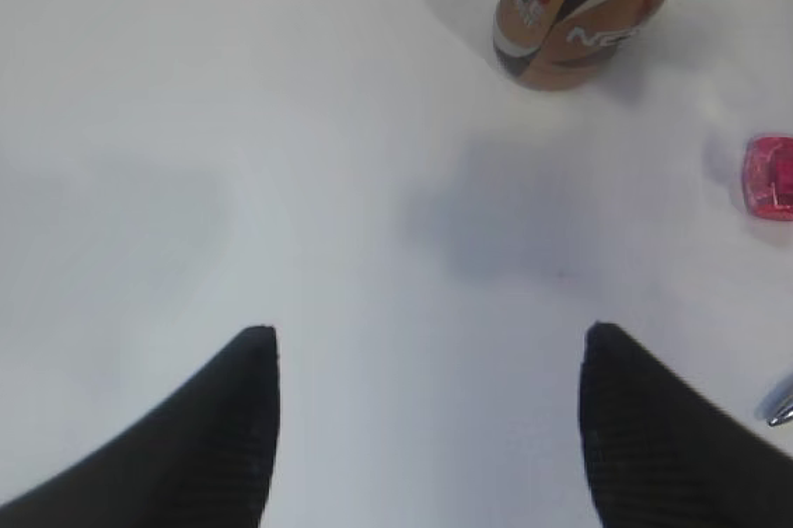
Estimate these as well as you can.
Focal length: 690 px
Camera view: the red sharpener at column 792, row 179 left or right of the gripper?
Right!
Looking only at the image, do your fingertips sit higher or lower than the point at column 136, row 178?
In the image, the fingertips appear lower than the point at column 136, row 178.
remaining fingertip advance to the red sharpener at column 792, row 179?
It's 198 mm.
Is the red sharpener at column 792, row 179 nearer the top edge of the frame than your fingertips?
Yes.
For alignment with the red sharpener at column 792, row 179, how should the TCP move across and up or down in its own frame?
Move 167 mm to the right and 35 mm down.
